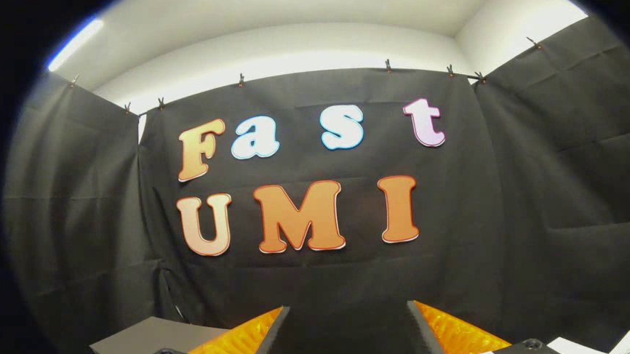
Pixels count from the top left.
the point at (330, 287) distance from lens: 89.3 cm
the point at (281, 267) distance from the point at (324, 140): 69.0 cm
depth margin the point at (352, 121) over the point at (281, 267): 17.0 cm
